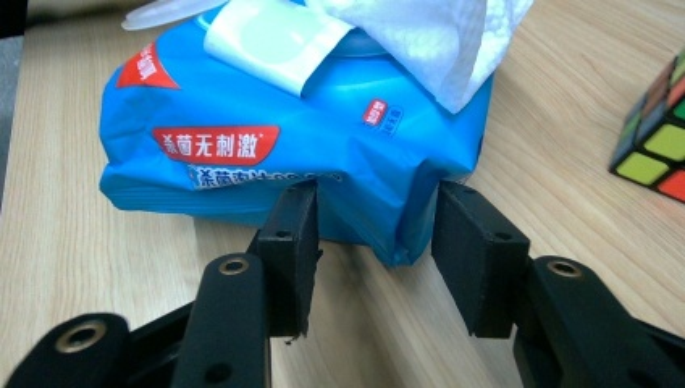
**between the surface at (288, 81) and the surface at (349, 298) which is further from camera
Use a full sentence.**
Comparing the surface at (288, 81) with the surface at (349, 298), the object at greater depth is the surface at (349, 298).

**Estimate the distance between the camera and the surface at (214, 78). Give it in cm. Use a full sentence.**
From where the picture was taken, the surface at (214, 78) is about 10.1 centimeters away.

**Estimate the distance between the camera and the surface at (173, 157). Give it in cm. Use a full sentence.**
In camera coordinates, the surface at (173, 157) has a depth of 10.5 centimeters.

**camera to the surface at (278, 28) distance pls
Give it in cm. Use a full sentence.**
In this image, the depth of the surface at (278, 28) is roughly 10.5 centimeters.

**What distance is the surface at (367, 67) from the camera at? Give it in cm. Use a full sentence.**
The distance between the lens and the surface at (367, 67) is 10.7 centimeters.

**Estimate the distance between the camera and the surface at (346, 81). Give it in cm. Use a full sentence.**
Looking through the camera, the surface at (346, 81) is about 10.4 centimeters away.

